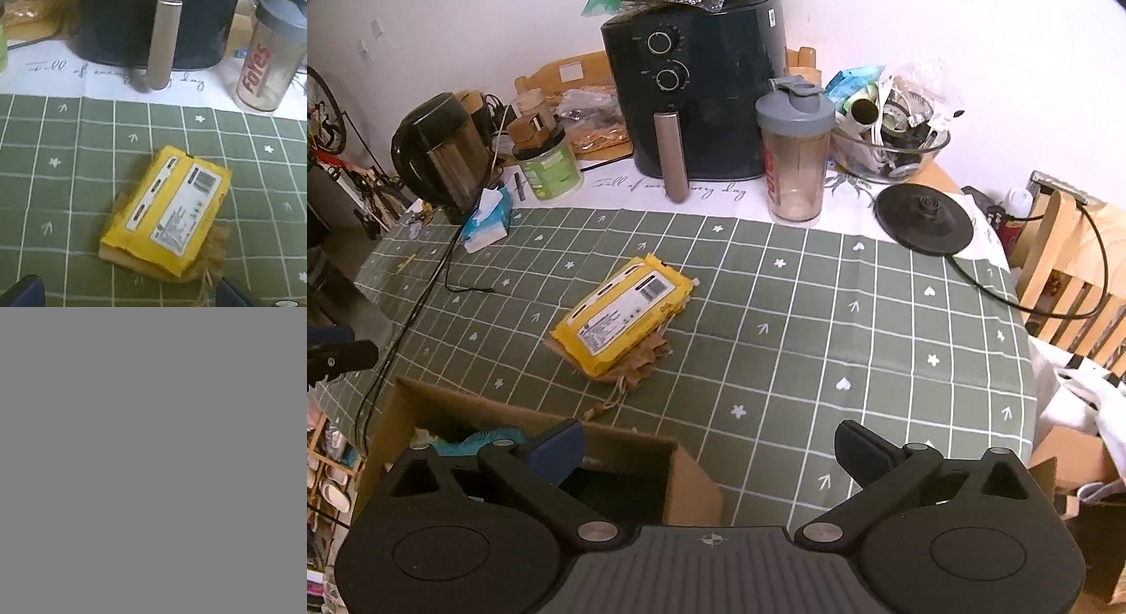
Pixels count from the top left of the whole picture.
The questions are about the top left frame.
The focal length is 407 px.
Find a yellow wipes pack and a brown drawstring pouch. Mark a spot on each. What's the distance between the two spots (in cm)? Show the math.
Yellow wipes pack: at (165, 209), depth ≈ 41.2 cm
Brown drawstring pouch: at (214, 255), depth ≈ 41.3 cm
Gap in the image plane ≈ 7.1 cm
Depth gap = 41.3 - 41.2 = 0.1 cm
Straight-line distance = √(gap in the image plane² + depth gap²) = √(7.1² + 0.1²) = 7.1 cm
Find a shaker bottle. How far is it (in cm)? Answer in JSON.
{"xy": [277, 56], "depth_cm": 49.8}
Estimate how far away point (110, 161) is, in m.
0.498
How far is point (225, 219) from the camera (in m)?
0.465
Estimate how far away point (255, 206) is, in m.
0.481
